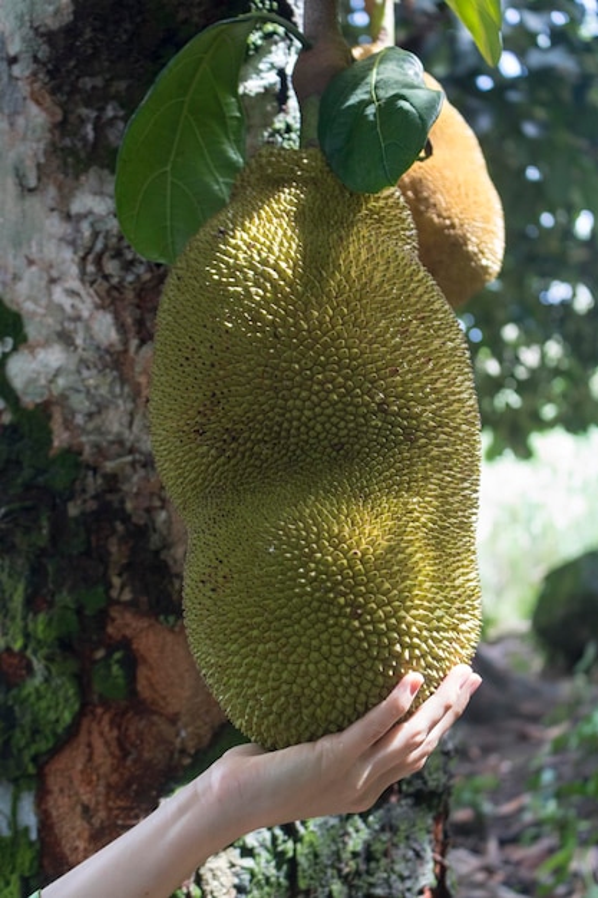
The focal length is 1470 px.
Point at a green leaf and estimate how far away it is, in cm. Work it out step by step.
Position in the image: (187, 139)
Endpoints: (141, 254), (238, 16)
Size in pixels = sqrt((238 - 141)^2 + (254 - 16)^2) = 257 px
Real size ≈ 16.7 cm
Distance = focal length * real size / size in pixels = 1470 * 16.7 / 257 = 95.5 cm
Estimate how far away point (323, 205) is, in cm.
90.3
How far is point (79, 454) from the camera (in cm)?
97.0
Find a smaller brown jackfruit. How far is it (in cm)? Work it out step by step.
Position in the image: (453, 204)
Endpoints: (382, 46), (473, 293)
Size in pixels = sqrt((473 - 382)^2 + (293 - 46)^2) = 263 px
Real size ≈ 18.6 cm
Distance = focal length * real size / size in pixels = 1470 * 18.6 / 263 = 104.0 cm
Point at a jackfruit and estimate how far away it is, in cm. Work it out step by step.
Position in the image: (317, 454)
Endpoints: (296, 152), (334, 729)
Size in pixels = sqrt((334 - 296)^2 + (729 - 152)^2) = 578 px
Real size ≈ 33.1 cm
Distance = focal length * real size / size in pixels = 1470 * 33.1 / 578 = 84.2 cm
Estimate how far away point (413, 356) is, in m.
0.85
